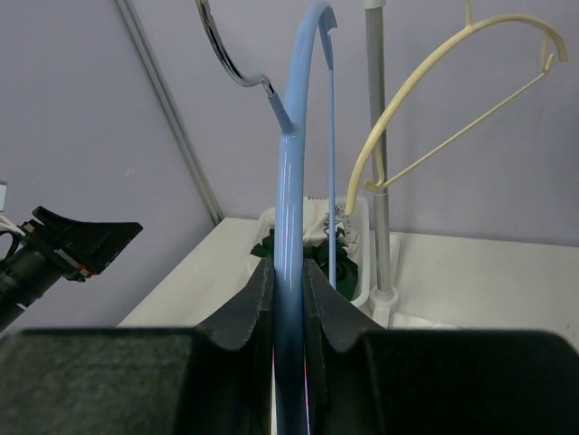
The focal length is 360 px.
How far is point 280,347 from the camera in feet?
0.378

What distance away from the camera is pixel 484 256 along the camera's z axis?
2.384 ft

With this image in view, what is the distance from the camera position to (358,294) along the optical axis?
0.609m

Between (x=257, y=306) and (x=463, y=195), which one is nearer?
(x=257, y=306)

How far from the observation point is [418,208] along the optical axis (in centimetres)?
80.4

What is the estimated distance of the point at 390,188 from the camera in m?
0.804

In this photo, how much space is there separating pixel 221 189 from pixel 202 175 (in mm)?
70

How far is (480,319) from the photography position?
0.610 metres

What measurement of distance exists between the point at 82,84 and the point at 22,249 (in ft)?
1.673

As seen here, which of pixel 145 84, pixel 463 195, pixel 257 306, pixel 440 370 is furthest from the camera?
pixel 145 84

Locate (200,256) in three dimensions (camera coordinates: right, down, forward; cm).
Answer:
(-26.0, 9.6, 99.1)

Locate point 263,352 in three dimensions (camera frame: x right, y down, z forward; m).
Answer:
(-0.007, 0.029, 0.078)

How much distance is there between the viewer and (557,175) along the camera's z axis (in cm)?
63.0

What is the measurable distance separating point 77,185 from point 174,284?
32.5 cm

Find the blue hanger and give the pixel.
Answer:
(294, 135)

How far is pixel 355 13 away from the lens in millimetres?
620

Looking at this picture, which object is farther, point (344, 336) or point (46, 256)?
point (46, 256)

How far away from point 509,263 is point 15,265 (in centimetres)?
80.1
